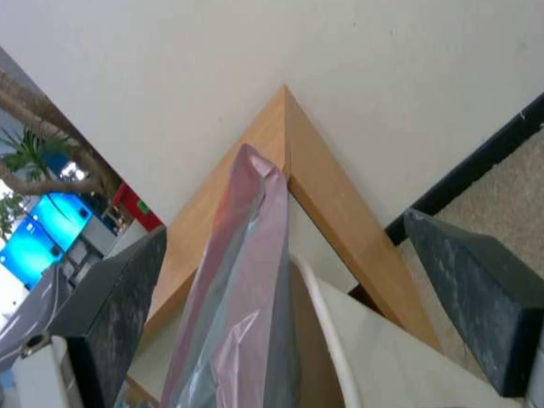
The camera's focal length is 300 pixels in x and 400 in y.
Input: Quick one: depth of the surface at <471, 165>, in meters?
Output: About 0.761 m.
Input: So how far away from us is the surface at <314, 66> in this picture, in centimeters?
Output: About 67.4 cm.
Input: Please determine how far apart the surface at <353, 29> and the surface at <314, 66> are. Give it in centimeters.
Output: About 9.8 cm.
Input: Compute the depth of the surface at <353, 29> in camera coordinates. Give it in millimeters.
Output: About 650 mm.
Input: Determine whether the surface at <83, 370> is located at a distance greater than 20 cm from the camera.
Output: No.
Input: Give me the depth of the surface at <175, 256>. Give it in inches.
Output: About 21.1 in.
